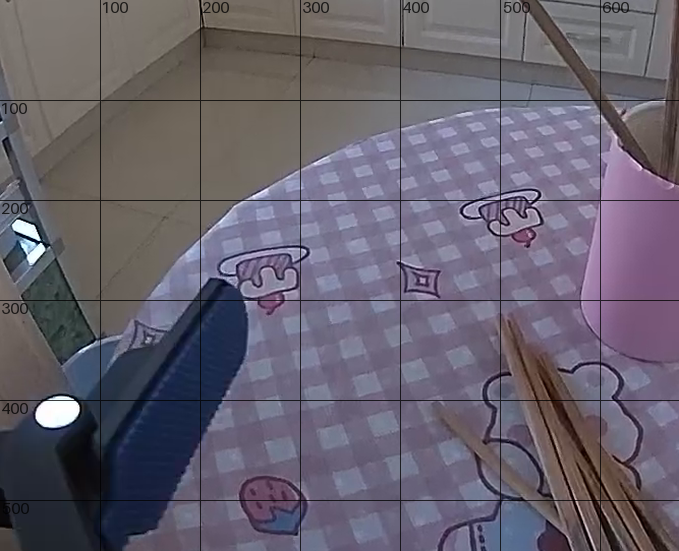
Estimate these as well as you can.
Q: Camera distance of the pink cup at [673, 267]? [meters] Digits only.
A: 0.24
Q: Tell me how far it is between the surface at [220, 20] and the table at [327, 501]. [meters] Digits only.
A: 2.22
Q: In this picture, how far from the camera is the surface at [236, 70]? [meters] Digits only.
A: 2.08
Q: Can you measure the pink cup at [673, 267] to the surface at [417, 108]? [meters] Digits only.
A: 1.65
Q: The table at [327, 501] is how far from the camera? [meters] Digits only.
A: 0.26
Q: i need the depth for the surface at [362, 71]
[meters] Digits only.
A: 2.00
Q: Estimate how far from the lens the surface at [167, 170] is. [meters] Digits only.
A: 1.68
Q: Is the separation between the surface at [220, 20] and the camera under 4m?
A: yes
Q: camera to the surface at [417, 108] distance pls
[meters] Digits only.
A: 1.81
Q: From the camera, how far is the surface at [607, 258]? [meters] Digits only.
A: 0.27
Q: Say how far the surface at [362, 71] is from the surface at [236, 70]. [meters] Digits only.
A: 0.45
